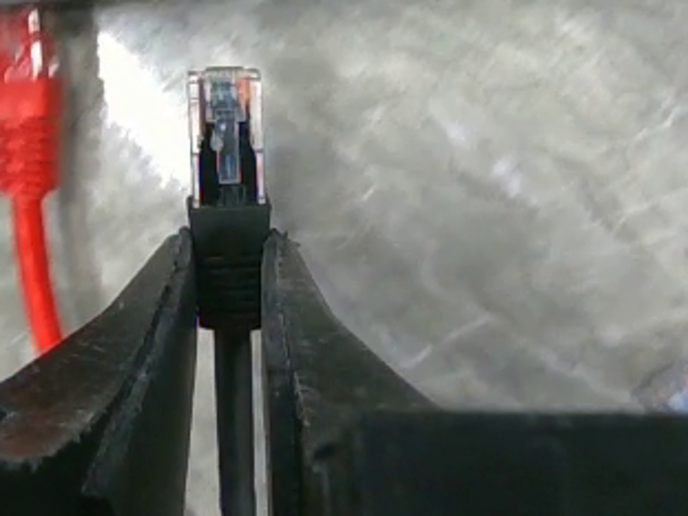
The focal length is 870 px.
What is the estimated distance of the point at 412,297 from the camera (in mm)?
170

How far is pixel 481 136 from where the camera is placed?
0.533ft

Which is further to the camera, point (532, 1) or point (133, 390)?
point (532, 1)

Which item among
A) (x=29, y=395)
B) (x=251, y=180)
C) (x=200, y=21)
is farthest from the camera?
(x=200, y=21)

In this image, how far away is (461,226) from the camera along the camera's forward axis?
0.166 m

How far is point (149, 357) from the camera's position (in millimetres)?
94

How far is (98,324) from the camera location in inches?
4.07

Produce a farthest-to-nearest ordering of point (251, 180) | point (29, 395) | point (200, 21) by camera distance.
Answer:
point (200, 21)
point (251, 180)
point (29, 395)

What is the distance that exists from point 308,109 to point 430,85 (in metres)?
0.023

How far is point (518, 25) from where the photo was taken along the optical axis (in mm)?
157

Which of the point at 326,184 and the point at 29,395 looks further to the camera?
the point at 326,184

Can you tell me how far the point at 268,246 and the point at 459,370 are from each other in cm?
5.3

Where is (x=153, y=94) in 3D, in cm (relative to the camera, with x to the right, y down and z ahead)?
(-3.7, -3.2, 16.4)

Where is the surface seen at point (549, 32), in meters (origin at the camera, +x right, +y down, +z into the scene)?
(0.037, -0.041, 0.157)

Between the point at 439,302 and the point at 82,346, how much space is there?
0.286 feet

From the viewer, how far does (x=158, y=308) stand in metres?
0.109

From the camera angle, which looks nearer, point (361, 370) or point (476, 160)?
point (361, 370)

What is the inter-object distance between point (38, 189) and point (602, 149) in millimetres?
104

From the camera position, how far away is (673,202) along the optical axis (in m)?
0.163

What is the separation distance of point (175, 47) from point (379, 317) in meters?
0.065

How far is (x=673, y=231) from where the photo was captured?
16.4 centimetres

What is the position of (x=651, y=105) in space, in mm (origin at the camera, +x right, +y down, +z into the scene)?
(55, -28, 159)

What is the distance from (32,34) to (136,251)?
0.047 meters
